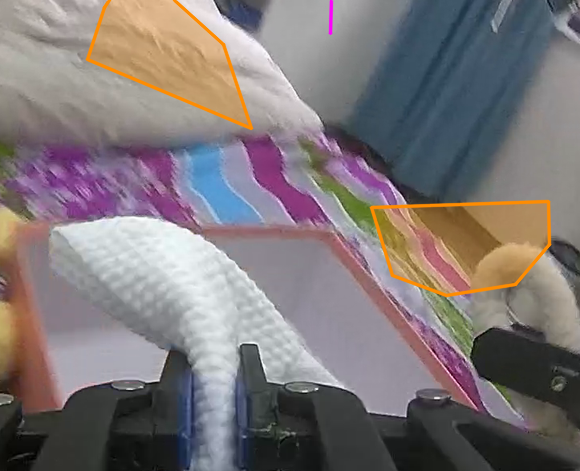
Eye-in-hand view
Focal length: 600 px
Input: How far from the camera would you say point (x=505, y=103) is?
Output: 223.3 cm.
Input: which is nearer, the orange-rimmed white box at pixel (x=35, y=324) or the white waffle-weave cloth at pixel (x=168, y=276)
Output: The white waffle-weave cloth.
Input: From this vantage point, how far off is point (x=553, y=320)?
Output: 19.7 cm.
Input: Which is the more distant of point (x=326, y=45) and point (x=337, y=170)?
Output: Point (x=326, y=45).
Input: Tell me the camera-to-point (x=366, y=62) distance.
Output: 245.1 cm.
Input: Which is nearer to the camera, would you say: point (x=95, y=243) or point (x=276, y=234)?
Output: Point (x=95, y=243).
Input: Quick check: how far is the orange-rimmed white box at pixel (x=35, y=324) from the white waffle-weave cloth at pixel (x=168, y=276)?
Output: 24.6 cm.
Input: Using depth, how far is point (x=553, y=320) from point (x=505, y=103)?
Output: 224.2 cm.
